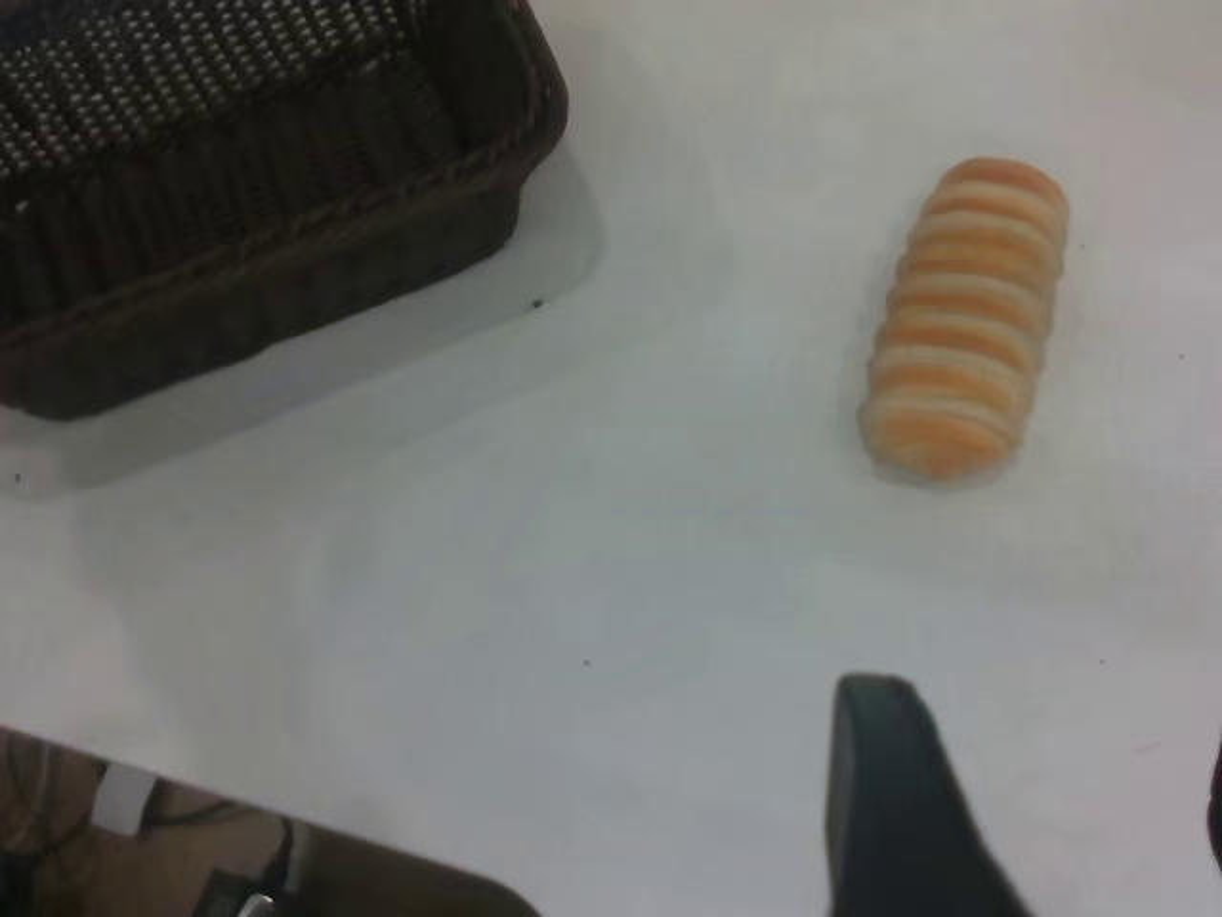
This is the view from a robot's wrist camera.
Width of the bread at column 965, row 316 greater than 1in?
yes
